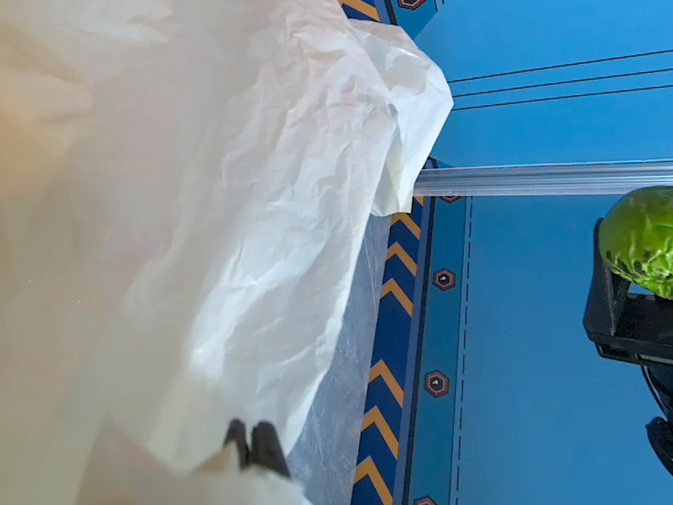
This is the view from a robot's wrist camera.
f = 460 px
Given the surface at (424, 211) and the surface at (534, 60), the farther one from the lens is the surface at (424, 211).
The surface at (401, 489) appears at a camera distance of 88.4 centimeters.
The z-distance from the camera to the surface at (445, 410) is 92.0 centimeters.
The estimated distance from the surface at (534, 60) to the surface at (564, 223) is 33.7 centimeters.
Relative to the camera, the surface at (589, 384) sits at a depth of 88.3 centimeters.
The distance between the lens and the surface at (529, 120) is 91.7 centimeters.
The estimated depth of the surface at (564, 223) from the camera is 100.1 centimeters.
